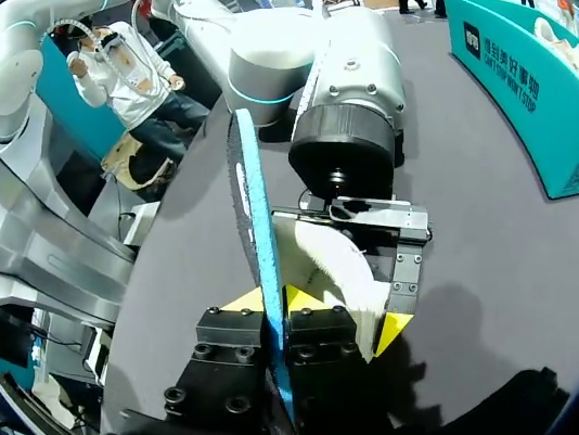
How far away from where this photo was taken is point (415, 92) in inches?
11.22

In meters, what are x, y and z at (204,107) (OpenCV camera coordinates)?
(-0.533, -0.688, 1.260)

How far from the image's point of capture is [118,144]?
5.412ft

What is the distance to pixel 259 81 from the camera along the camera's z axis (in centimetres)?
23.2

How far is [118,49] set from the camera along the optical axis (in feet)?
2.21

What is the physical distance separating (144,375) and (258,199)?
1.076ft

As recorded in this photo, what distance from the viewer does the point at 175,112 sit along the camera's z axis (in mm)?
1137

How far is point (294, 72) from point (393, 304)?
0.808ft

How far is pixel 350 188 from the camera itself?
15.5 centimetres

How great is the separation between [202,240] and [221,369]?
26.4cm

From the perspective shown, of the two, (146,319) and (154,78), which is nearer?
(146,319)

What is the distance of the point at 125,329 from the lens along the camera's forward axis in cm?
27.8

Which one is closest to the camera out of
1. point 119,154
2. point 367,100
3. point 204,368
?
point 204,368

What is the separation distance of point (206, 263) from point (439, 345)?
278mm

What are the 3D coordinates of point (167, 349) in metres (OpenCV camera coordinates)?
(-0.155, 0.177, 0.233)

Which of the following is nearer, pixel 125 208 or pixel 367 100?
pixel 367 100

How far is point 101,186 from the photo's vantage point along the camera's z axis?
808 mm
